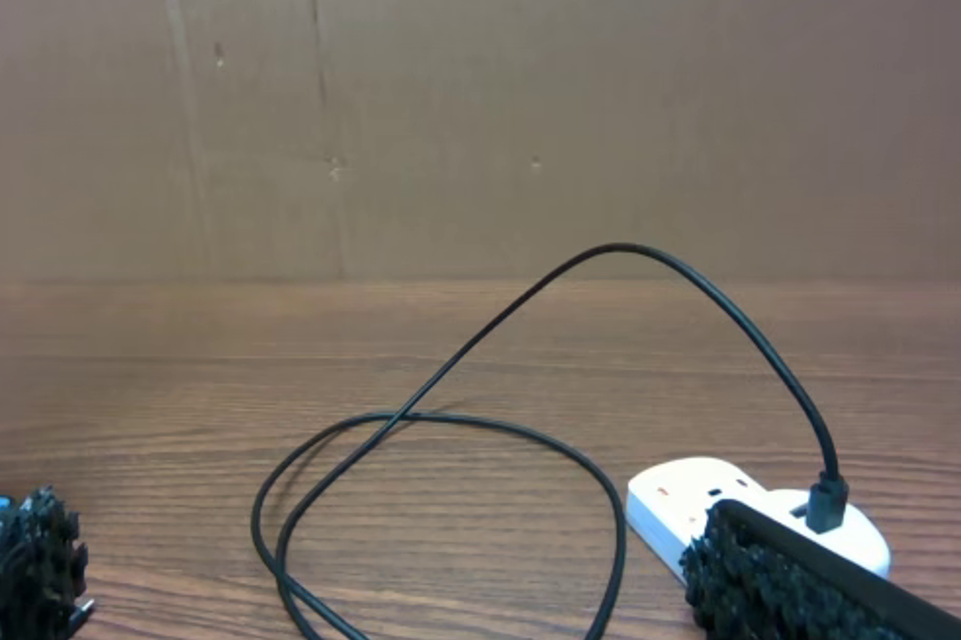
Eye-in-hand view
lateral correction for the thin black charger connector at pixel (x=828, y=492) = right
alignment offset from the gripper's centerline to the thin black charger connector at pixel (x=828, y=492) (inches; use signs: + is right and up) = 6.3, -3.6
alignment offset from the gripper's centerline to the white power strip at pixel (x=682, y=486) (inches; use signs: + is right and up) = 5.6, -5.7
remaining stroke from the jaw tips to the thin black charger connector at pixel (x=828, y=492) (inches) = 4.4
